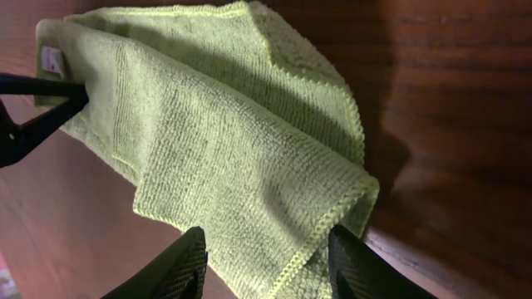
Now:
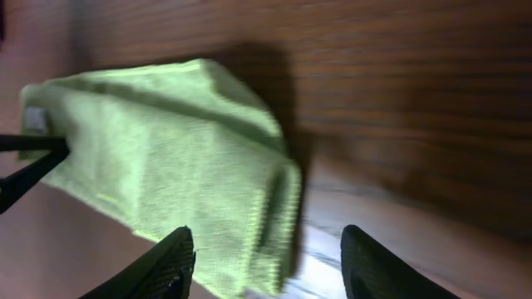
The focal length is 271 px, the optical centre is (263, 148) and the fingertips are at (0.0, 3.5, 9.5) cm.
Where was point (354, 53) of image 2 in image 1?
out of view
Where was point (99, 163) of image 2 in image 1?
[117, 119]
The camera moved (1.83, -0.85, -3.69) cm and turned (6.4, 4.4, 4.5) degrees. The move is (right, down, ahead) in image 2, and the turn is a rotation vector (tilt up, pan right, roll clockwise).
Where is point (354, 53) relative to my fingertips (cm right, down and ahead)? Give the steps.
In image 1: out of view, so can't triangulate
Depth by eye ≈ 11.6 cm
Right of the camera = (x - centre x) * depth / focal length = (354 - 263) * 11.6 / 271 = 3.9 cm
Down from the camera = (y - centre y) * depth / focal length = (53 - 148) * 11.6 / 271 = -4.1 cm
From the fingertips = (right, down, depth) - fingertips = (3.9, -4.1, 11.6) - (0.0, 3.5, 9.5) = (3.9, -7.6, 2.1) cm
If I closed now, would that point be between the fingertips? no
